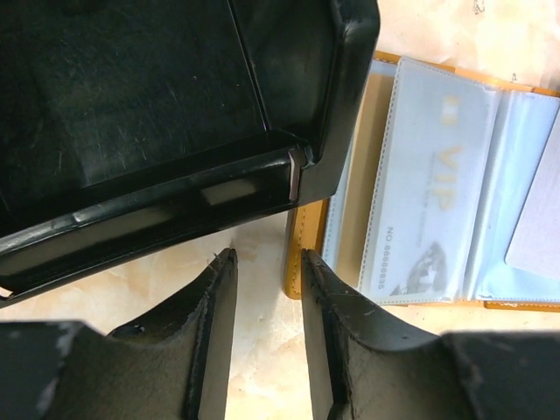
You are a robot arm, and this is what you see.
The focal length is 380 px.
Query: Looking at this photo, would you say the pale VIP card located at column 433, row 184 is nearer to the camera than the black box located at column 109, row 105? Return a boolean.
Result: False
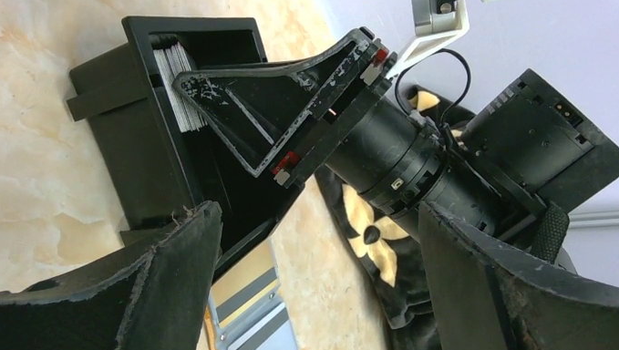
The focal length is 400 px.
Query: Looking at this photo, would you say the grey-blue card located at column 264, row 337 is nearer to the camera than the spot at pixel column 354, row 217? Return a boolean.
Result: True
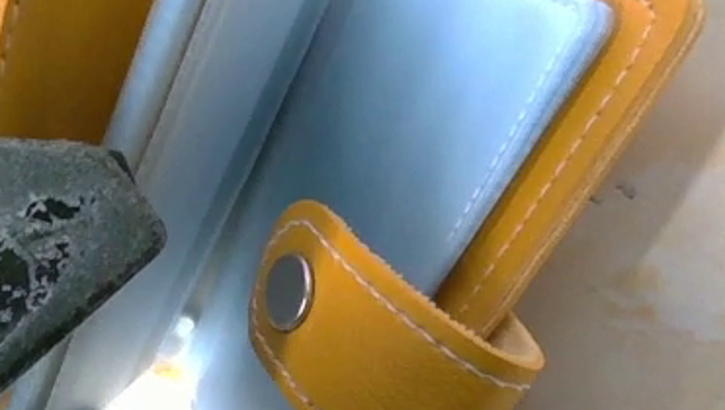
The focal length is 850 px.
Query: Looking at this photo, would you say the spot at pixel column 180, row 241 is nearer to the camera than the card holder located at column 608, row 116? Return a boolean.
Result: False
